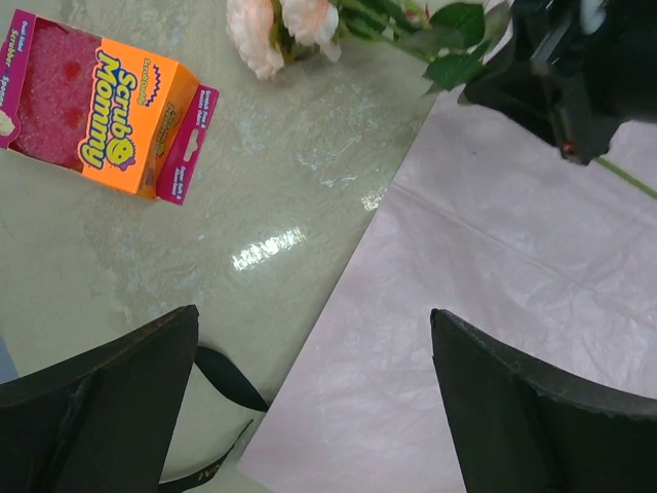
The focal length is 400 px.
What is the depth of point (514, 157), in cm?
31.5
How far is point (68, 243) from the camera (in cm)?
33.7
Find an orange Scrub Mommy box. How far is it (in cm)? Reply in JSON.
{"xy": [108, 110], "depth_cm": 29.2}
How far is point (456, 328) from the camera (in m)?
0.121
